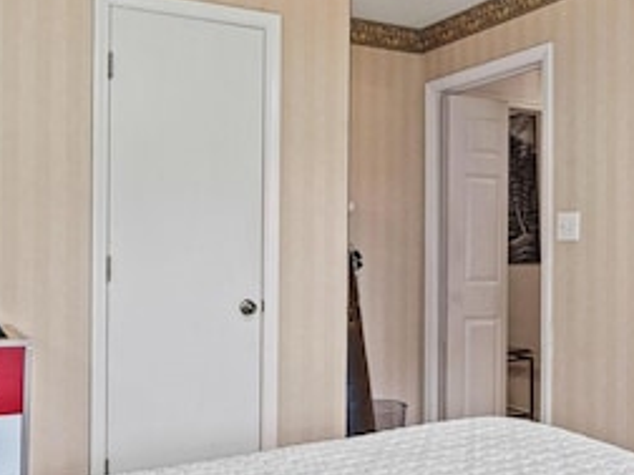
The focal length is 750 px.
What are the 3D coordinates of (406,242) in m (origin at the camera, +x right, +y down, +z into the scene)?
(0.51, 0.03, 4.29)

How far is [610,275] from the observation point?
3183mm

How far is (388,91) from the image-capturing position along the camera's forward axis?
429 cm

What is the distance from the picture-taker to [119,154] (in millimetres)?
2897

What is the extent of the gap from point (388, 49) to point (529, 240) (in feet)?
5.75

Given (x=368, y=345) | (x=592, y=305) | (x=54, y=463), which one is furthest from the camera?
(x=368, y=345)

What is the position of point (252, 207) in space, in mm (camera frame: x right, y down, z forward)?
(-266, -124, 3155)

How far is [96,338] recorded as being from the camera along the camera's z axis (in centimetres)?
283

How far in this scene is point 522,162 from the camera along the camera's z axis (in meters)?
5.26

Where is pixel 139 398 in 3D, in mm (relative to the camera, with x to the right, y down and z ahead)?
(-682, 623, 2898)

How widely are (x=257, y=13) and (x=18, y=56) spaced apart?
98cm

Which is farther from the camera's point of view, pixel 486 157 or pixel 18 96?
pixel 486 157

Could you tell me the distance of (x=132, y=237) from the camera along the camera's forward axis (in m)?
2.91

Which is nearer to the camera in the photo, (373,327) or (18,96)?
(18,96)

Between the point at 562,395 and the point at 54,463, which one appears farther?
the point at 562,395

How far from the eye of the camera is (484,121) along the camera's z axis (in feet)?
14.3

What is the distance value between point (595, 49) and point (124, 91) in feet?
6.55

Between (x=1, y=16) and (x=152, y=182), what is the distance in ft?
2.59

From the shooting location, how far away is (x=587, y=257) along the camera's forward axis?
329cm

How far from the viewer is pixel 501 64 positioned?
3.77 metres

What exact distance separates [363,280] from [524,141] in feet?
6.16

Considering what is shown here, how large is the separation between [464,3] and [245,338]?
209 centimetres

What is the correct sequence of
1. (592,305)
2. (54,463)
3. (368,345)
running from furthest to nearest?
1. (368,345)
2. (592,305)
3. (54,463)
